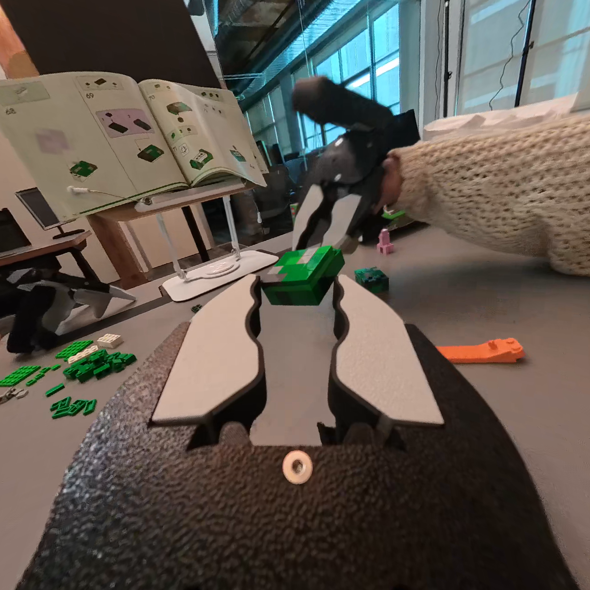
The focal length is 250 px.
**Question:** The surface at (579,2) and the surface at (366,368): which is further from the camera?
**Answer:** The surface at (579,2)

**Question:** Say which is more distant from the camera: the surface at (287,246) or the surface at (566,211).
**Answer:** The surface at (287,246)

**Question:** Is the surface at (254,413) farther from the camera than the surface at (510,147), or is it the other way around?
**Answer:** The surface at (510,147)

**Question:** Is the surface at (20,536) more distant from the camera than 7 centimeters?
**Answer:** Yes

**Question:** how far between the surface at (510,147) and the surface at (254,413)
**Answer:** 32.9 centimeters

